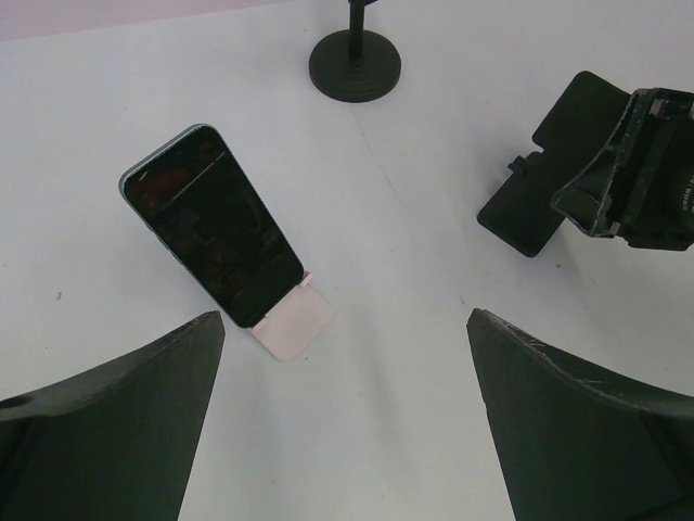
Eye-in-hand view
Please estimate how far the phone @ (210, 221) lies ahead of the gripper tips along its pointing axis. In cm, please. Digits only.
12.1
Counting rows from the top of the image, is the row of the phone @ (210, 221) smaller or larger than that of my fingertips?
smaller
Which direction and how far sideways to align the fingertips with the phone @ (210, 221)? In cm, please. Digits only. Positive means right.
-9.1
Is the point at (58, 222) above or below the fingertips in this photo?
above
